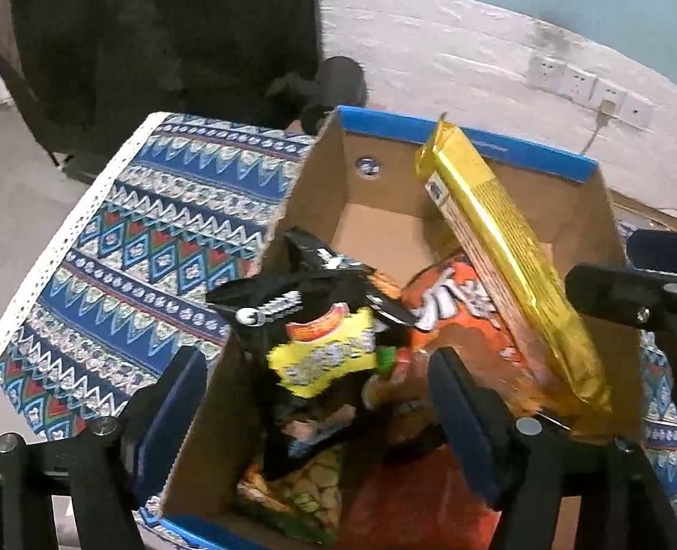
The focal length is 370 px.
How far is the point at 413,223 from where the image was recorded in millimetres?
351

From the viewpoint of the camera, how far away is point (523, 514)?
51mm

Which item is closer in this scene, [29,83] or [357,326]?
[357,326]

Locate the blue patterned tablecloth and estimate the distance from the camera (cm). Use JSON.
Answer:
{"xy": [173, 233], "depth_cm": 35.3}

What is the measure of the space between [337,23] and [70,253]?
2.509ft

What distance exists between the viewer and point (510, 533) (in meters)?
0.048

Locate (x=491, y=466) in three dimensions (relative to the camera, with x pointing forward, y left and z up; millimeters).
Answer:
(68, -34, -42)

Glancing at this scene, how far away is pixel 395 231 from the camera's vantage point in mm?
347

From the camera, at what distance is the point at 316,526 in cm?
17.7

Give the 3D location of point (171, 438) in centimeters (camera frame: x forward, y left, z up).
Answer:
(8.1, 4.1, -4.2)

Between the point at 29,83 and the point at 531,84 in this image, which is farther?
the point at 531,84

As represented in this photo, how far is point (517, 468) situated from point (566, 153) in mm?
265

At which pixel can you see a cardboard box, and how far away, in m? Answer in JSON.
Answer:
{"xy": [529, 160], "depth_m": 0.260}

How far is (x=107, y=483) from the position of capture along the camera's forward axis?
54 mm

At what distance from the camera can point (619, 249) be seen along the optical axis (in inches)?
7.86

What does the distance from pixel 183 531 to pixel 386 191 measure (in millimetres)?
309

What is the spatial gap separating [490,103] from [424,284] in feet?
2.534

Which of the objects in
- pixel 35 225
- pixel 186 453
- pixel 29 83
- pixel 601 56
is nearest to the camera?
pixel 186 453

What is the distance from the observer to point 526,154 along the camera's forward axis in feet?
0.842
